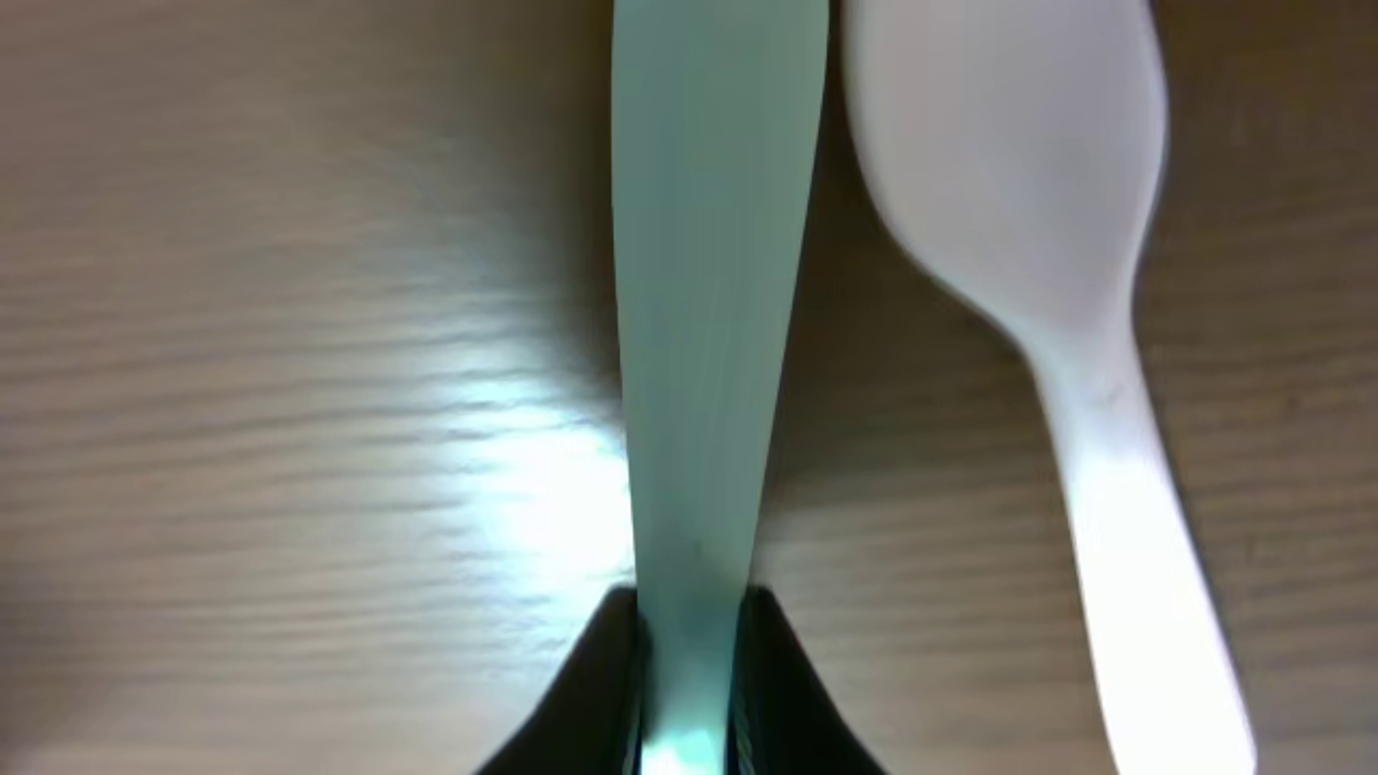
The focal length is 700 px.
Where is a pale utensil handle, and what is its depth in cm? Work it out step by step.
Location: (1159, 655)
Endpoints: (1078, 577), (1192, 544)
Size in the image = sqrt((1192 - 1078)^2 + (577 - 544)^2) = 119 px
True size: about 1.9 cm
Depth = focal length * true size / size in the image = 700 * 1.9 / 119 = 11.2 cm
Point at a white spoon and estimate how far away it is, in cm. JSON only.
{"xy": [1006, 100], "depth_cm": 8.2}
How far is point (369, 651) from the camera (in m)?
0.14
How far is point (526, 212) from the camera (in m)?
0.10
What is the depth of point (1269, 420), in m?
0.11
